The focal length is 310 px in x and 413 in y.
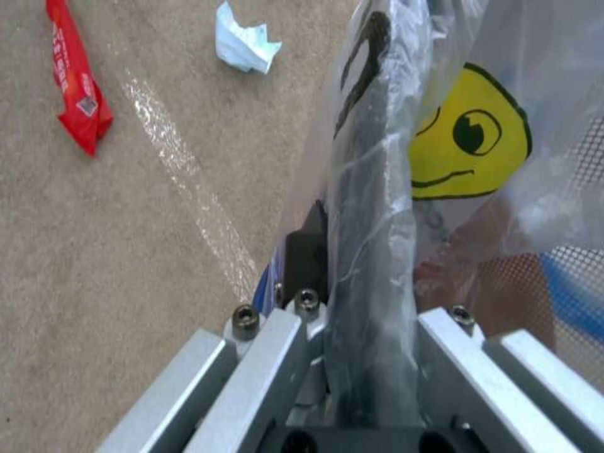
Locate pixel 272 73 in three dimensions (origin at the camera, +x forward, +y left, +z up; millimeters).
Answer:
(548, 51, 206)

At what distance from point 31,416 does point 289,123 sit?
451 mm

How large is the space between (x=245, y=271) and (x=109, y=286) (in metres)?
0.18

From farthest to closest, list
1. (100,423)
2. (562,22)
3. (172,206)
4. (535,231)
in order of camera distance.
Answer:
1. (172,206)
2. (100,423)
3. (535,231)
4. (562,22)

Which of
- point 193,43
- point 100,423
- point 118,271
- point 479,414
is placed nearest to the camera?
point 479,414

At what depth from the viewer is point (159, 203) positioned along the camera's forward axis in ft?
1.45

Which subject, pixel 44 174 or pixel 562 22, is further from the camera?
pixel 44 174

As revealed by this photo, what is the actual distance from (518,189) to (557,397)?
0.430ft

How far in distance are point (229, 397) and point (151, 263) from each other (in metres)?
0.40

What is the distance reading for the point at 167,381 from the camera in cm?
7.0

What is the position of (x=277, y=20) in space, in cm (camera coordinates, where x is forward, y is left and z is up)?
(58.3, 4.6, 29.6)

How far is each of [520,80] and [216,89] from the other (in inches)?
18.43

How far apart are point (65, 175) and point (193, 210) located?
17.9cm

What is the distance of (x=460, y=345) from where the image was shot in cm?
7.4

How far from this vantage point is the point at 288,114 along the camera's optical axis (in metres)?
0.53

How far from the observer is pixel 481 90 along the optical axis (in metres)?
0.13

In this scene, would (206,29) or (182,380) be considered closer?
(182,380)

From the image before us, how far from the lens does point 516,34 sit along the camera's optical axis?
0.403 feet

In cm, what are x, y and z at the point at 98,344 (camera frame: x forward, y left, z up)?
(38.0, 25.5, -11.1)

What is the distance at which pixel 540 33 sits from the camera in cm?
12.4

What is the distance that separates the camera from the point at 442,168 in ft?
0.51

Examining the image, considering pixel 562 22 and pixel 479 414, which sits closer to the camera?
pixel 479 414

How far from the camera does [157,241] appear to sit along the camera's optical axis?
16.87 inches
